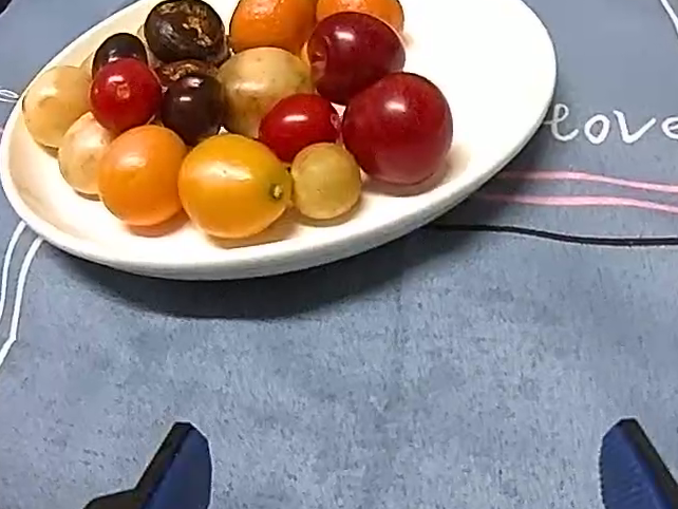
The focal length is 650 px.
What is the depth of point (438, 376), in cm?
19.7
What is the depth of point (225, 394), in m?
0.198
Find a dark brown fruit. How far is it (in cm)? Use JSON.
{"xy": [181, 30], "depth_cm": 29.4}
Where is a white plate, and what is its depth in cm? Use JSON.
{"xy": [473, 34], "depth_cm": 31.1}
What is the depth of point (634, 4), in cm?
35.0
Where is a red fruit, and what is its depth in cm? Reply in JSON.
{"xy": [397, 125], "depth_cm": 22.9}
